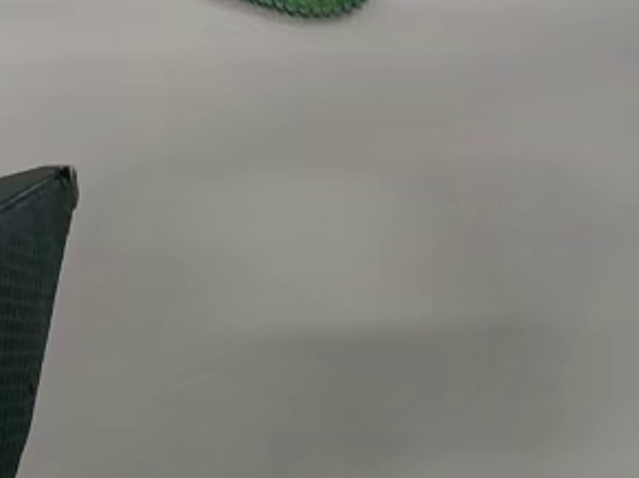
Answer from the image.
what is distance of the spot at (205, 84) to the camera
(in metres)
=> Roughly 0.169 m from the viewpoint.
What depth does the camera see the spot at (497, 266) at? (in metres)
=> 0.145 m from the camera.
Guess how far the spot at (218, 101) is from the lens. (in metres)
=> 0.166 m.
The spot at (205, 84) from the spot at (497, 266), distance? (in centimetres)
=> Roughly 6.7 cm.
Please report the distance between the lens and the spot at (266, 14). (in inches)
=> 7.4 in or so.
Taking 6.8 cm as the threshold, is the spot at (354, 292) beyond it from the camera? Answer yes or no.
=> Yes.
